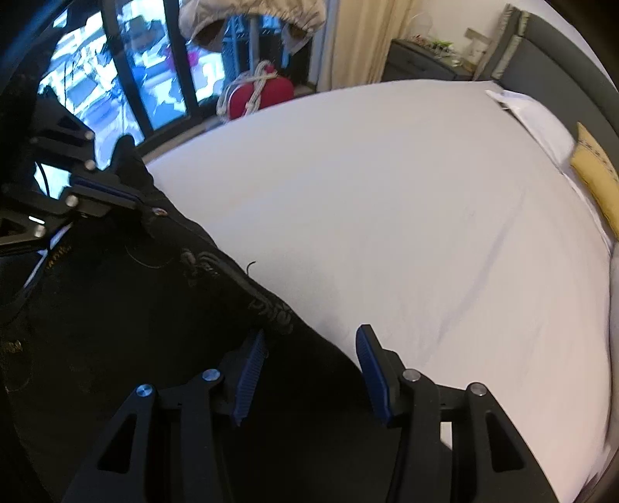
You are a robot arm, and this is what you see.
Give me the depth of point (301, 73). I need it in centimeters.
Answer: 94.7
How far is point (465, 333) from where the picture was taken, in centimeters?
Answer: 16.9
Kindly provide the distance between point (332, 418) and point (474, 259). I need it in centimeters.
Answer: 19.8
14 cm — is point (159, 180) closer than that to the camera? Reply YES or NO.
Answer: NO
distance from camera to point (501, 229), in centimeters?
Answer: 22.3
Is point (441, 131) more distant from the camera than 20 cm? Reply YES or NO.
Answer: YES
